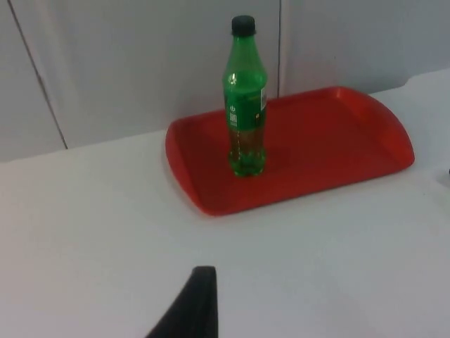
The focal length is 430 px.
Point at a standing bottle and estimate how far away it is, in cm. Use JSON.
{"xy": [245, 105], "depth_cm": 58.4}
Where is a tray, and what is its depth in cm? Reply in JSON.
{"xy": [330, 141], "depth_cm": 73.6}
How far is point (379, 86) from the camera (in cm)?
88.4
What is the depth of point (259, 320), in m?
0.49
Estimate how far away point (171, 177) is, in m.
0.69
